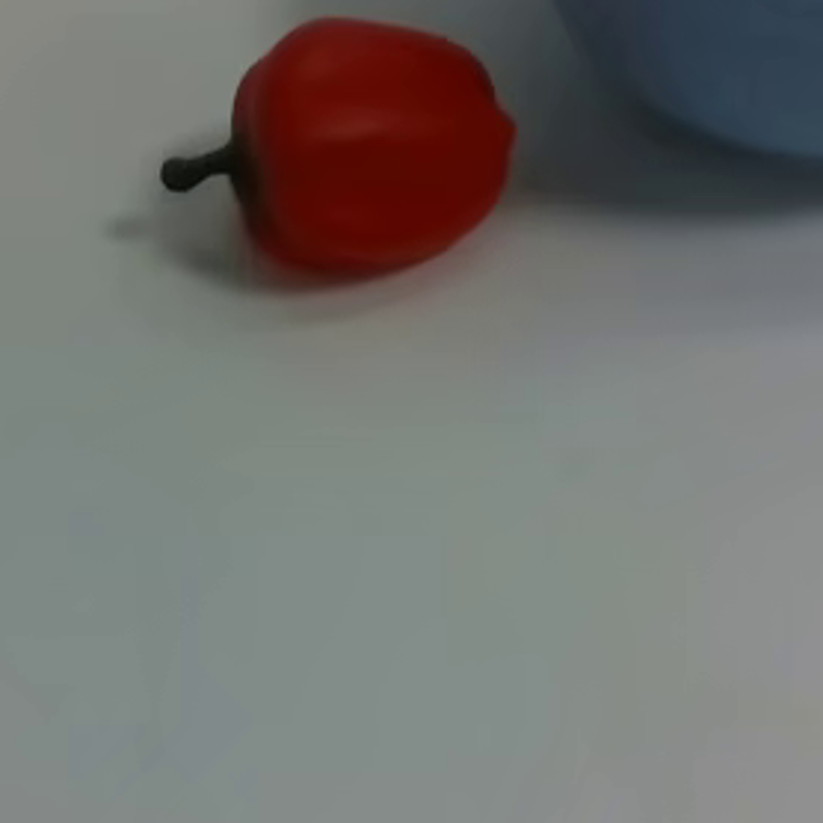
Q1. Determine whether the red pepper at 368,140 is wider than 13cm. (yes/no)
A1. No.

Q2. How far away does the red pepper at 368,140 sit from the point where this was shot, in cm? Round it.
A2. Approximately 47cm.

